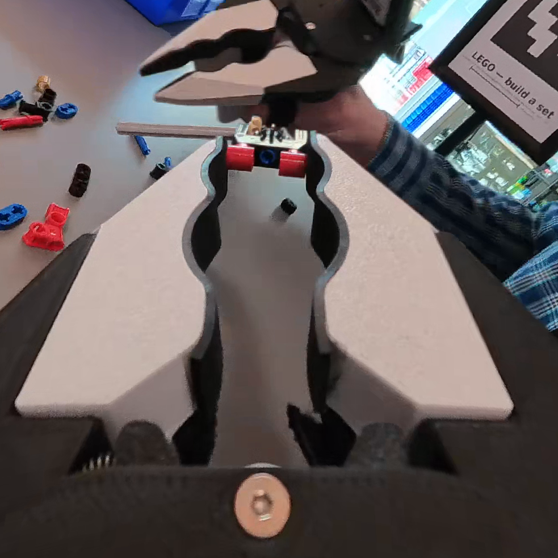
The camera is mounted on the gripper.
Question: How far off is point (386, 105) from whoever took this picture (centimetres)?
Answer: 451 cm.

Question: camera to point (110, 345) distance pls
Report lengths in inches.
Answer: 3 in.

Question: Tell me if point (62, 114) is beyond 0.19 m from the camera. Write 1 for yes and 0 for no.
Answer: 1

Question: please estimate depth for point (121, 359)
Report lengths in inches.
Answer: 3 in.

